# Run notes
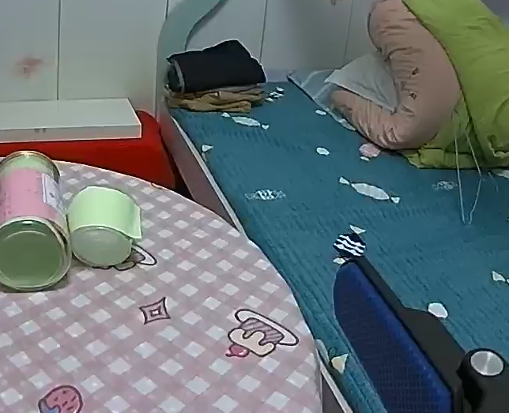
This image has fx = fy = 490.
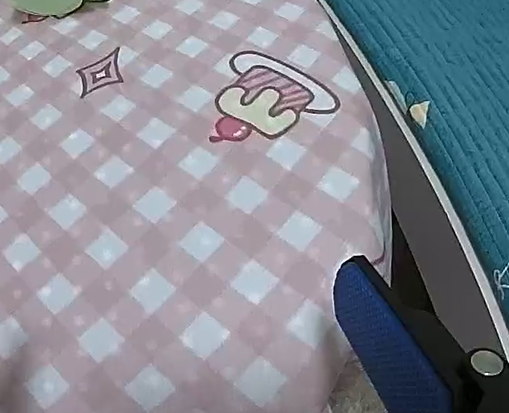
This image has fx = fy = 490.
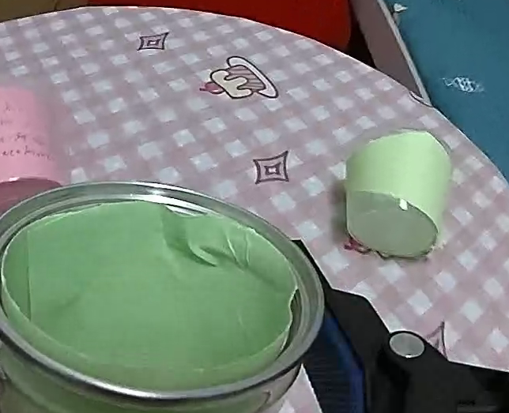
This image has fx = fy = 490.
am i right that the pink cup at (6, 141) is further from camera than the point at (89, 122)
no
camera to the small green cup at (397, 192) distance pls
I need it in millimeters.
approx. 237 mm
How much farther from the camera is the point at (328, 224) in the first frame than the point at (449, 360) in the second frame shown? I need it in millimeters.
1009 mm
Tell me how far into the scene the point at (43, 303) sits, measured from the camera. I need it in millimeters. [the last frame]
approx. 96 mm
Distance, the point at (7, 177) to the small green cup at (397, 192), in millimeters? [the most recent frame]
approx. 185 mm
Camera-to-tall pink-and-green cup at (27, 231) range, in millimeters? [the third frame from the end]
approx. 337 mm
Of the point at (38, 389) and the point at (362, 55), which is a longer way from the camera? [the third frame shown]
the point at (362, 55)
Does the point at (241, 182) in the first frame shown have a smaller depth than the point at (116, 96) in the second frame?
no
